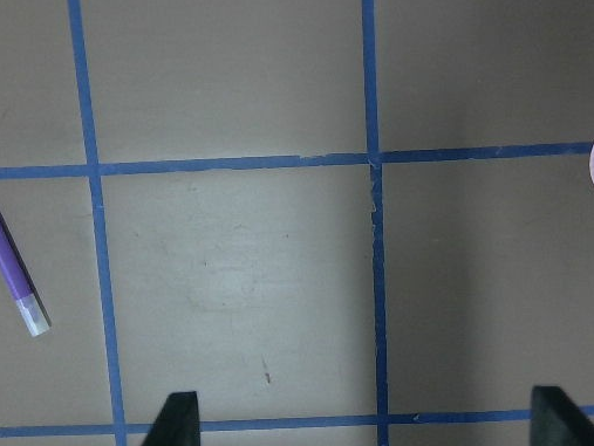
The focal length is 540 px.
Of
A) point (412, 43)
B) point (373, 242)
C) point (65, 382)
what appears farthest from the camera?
point (65, 382)

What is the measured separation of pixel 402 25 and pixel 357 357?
290 millimetres

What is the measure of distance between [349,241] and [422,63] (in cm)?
16.2

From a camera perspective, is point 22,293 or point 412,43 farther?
point 22,293

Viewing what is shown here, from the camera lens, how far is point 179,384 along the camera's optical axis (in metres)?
0.503

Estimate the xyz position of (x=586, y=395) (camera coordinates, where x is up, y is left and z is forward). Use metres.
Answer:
(-0.157, -0.263, 0.487)

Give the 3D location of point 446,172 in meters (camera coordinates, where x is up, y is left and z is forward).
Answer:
(0.043, -0.128, 0.457)

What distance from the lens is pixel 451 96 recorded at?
44.6 centimetres

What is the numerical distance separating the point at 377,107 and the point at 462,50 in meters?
0.083

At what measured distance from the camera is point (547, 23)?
0.432 metres

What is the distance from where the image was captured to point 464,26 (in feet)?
1.428

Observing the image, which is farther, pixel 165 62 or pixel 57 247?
pixel 57 247

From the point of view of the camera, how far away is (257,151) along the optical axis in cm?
46.1

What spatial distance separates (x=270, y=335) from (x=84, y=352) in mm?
168

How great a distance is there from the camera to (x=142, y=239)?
48.0cm

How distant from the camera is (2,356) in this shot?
50.5 cm

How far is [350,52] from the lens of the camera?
17.45 inches

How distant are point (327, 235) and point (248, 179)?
0.083m

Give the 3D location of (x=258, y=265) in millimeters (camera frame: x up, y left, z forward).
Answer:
(-37, 34, 479)

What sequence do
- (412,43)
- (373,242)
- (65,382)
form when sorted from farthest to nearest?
(65,382)
(373,242)
(412,43)

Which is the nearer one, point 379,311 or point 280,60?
point 280,60

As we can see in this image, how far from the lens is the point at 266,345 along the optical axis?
19.38 inches

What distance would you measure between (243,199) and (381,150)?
0.125 m
